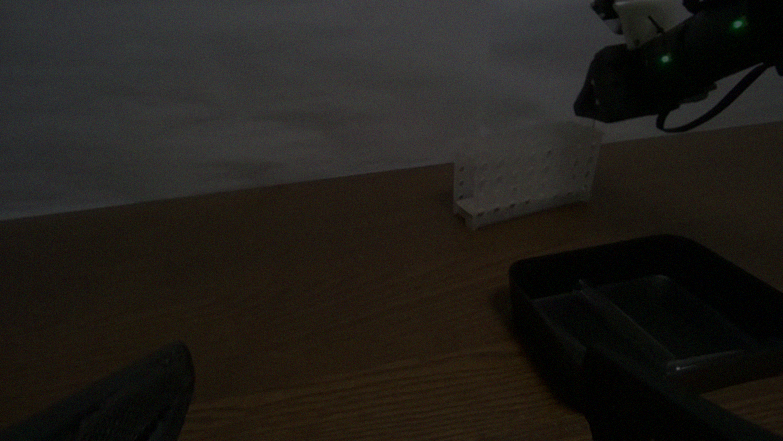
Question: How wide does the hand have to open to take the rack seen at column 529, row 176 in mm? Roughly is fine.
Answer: For the rack seen at column 529, row 176, the width is 107 millimetres.

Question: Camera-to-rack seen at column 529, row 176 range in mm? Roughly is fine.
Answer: From the viewpoint of this photo, the rack seen at column 529, row 176 is 479 millimetres away.

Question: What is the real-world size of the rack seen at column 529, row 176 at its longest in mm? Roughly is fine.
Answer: A ruler laid along the rack seen at column 529, row 176 would read about 181 millimetres.

